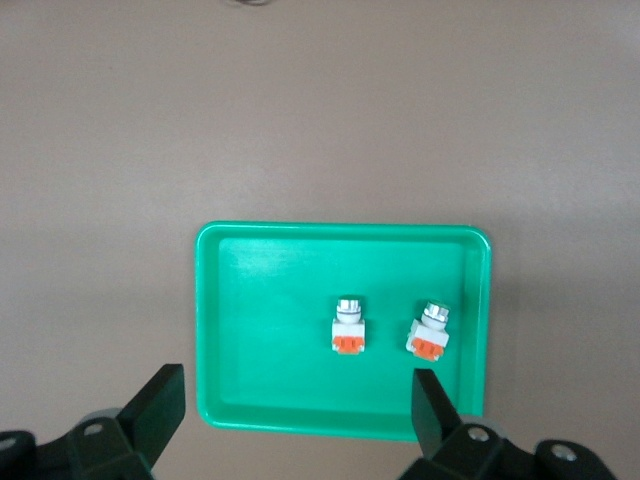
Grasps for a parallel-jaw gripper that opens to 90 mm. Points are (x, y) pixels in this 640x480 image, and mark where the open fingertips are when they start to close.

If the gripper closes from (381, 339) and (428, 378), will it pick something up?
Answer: No

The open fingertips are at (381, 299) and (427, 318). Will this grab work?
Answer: No

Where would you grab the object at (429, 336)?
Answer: [[404, 317], [452, 334]]

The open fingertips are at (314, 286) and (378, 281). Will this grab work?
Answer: No

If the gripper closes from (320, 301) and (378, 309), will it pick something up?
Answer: Yes

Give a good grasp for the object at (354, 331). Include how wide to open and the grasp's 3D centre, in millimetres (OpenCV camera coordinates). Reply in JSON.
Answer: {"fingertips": [[324, 320], [372, 322]], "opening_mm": 56, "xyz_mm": [30, 92, 463]}

